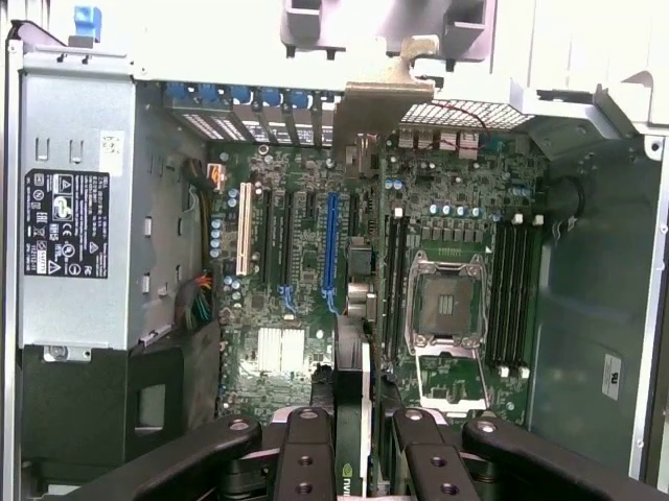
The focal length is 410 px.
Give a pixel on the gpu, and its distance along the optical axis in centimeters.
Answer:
[351,402], 12.6 centimeters

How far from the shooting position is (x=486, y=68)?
409mm

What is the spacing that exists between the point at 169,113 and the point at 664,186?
328mm

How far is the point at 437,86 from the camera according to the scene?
0.798 feet

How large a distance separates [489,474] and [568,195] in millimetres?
334

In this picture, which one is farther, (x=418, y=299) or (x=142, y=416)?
(x=418, y=299)

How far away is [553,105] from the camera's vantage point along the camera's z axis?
26.1 cm

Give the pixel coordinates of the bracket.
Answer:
(385, 99)

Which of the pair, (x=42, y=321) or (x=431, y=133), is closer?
(x=42, y=321)

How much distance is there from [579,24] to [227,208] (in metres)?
0.395

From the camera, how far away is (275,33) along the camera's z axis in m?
0.397

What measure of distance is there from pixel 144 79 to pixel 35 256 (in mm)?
125

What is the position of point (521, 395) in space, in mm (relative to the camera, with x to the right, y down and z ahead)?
(188, 141, 410)

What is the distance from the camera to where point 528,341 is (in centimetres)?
40.7

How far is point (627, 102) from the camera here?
25.0 cm

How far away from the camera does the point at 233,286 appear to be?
1.284 feet

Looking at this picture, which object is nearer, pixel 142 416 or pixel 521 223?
pixel 142 416

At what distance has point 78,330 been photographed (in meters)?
0.250

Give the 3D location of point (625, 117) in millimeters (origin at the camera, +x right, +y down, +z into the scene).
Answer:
(181, -86, 252)
